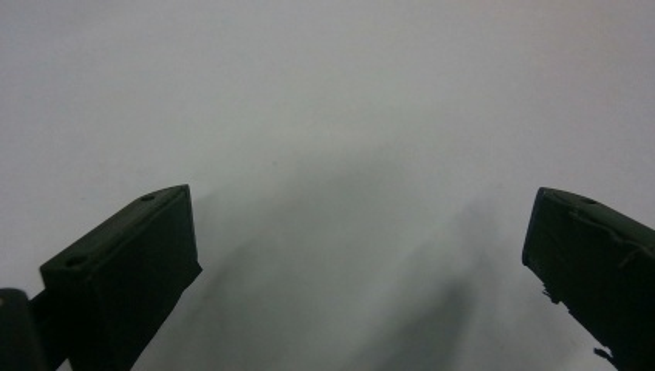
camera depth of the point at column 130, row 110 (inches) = 5.3
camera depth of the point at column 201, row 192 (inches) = 4.7
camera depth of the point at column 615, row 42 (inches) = 7.1
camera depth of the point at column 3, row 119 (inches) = 5.0
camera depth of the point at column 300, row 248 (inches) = 4.5
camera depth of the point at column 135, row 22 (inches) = 6.3
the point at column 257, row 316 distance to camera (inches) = 4.0
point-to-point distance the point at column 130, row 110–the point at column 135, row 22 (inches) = 2.2
